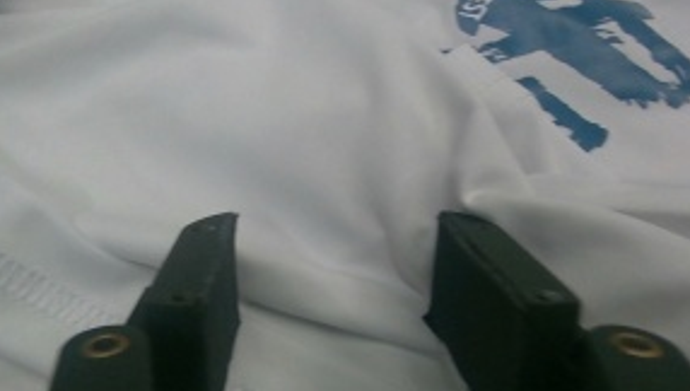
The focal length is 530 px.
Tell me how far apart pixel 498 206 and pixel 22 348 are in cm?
8.9

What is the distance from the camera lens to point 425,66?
0.397 ft

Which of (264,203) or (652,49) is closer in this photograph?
(264,203)

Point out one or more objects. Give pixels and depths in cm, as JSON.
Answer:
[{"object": "shirt", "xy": [145, 88], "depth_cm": 12.6}]

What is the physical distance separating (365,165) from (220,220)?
1.24 inches

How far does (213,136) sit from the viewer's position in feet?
0.375

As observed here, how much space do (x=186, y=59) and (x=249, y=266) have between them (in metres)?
0.064

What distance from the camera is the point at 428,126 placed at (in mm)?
110

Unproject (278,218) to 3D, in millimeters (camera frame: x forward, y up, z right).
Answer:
(104, -5, -13)

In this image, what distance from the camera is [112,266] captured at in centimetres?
9.5

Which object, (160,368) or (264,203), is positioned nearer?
(160,368)

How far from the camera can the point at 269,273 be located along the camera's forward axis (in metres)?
0.095

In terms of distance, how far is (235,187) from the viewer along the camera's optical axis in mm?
109

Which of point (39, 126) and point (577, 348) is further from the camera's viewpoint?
point (39, 126)

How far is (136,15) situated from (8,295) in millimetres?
83

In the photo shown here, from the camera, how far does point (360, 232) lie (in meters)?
0.101

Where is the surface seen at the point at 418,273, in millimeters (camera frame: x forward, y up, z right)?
(97, -14, 13)

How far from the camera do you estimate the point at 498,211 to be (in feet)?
0.327
